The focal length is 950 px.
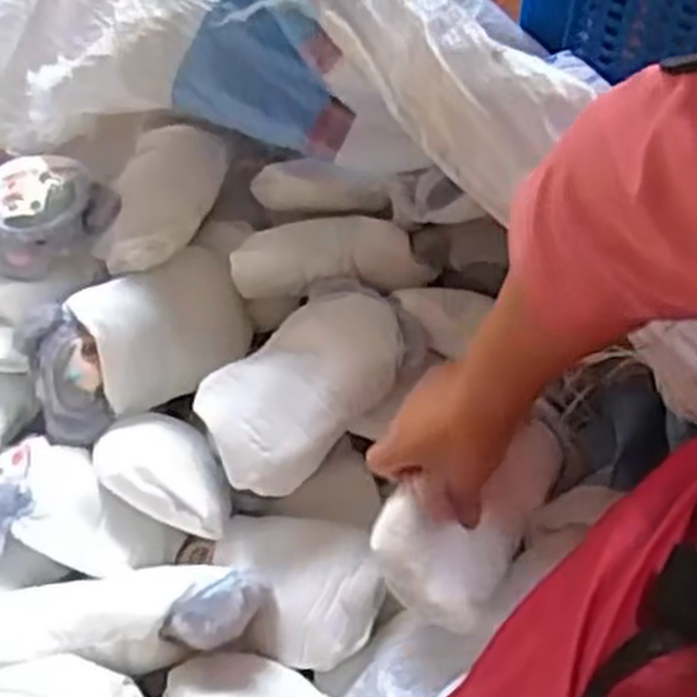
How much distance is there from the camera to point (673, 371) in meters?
0.567

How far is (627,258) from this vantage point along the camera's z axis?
1.378ft

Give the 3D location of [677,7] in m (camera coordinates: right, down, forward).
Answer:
(0.240, -0.249, 0.656)

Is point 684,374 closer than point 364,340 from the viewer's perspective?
Yes

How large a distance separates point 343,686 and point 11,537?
10.29 inches

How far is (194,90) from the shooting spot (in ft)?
2.348

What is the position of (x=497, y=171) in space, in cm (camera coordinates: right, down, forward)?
(9.3, -10.9, 57.4)

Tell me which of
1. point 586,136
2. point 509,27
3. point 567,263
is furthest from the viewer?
point 509,27

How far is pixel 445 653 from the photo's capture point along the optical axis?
68.3 centimetres

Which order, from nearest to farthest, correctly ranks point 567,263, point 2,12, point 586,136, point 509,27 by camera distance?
point 586,136 → point 567,263 → point 509,27 → point 2,12

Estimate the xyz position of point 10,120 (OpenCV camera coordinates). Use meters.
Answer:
(-0.277, -0.192, 0.825)

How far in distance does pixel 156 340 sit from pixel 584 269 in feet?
1.352

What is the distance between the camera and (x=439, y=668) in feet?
2.219

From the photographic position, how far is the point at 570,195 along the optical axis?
43.3cm

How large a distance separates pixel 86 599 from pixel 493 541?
0.283m

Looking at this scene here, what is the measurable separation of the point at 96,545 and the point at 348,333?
24.1cm

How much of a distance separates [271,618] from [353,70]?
0.396 m

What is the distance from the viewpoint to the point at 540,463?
0.687m

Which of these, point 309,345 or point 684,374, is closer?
point 684,374

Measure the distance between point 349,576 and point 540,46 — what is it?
1.422ft

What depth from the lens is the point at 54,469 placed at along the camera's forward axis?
0.757 meters

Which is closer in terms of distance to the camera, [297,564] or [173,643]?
[173,643]

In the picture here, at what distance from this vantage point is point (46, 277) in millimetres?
806
